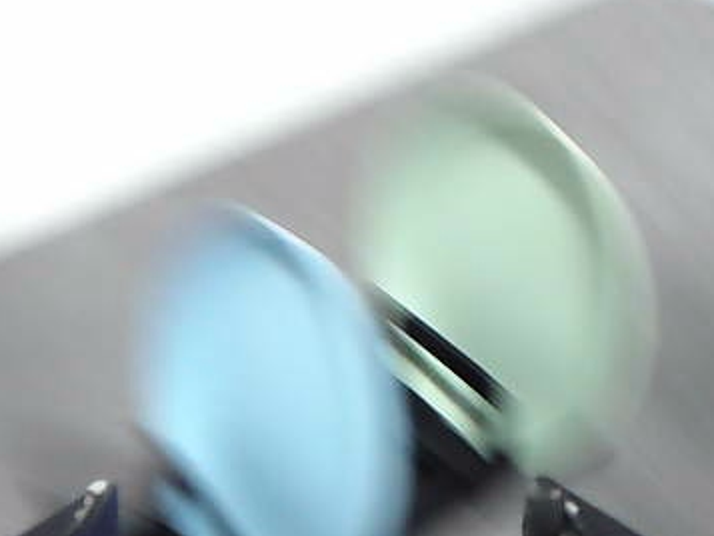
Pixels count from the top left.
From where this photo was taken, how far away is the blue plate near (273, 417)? 0.504 m
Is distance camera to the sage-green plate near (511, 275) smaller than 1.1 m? yes
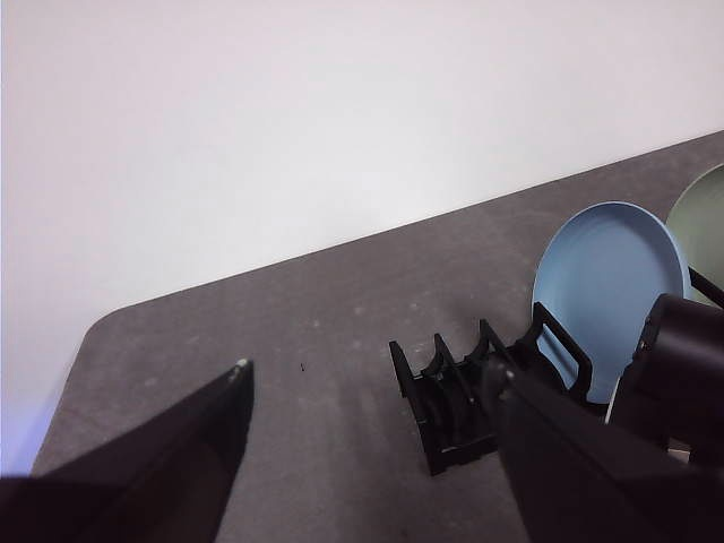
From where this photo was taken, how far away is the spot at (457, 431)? 0.518 m
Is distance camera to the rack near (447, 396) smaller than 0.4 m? no
